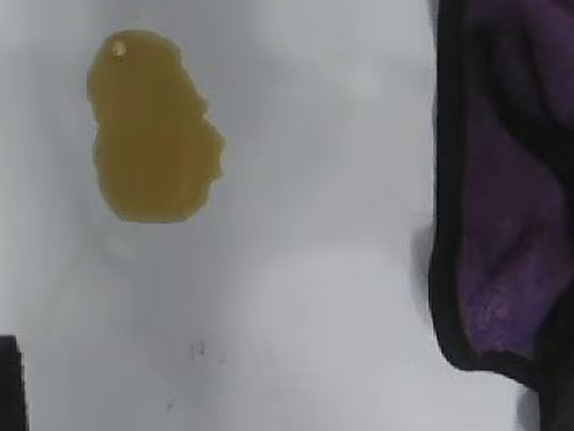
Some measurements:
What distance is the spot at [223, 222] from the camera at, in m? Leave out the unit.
0.302

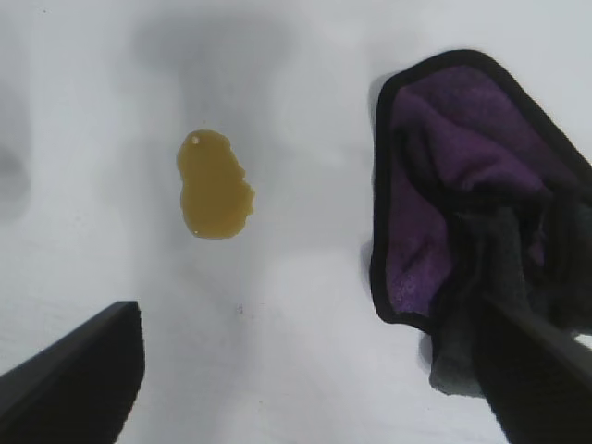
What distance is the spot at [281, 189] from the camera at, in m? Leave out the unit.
0.297

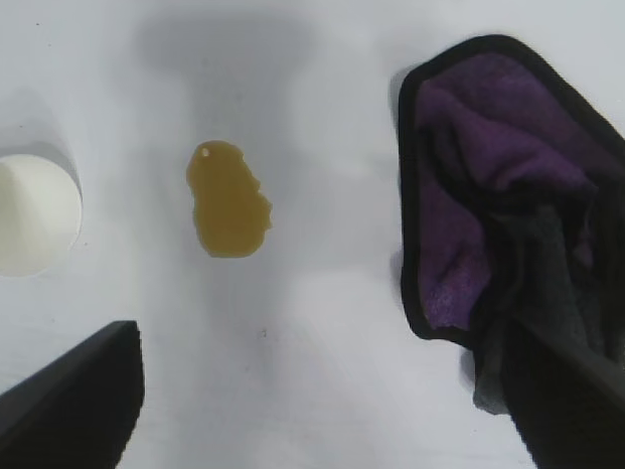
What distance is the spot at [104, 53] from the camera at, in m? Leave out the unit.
0.332

